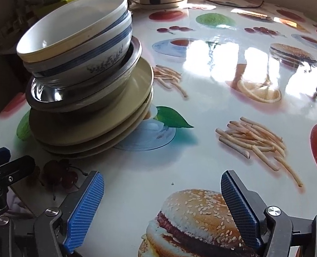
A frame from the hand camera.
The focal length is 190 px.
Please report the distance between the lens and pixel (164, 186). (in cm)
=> Approx. 14.2 cm.
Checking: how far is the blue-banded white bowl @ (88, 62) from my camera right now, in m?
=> Approx. 0.124 m.
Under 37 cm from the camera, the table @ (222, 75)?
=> Yes.
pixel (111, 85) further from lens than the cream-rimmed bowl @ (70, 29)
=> No.
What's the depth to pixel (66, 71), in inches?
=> Approx. 4.8 in.
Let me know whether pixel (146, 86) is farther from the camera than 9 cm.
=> Yes.
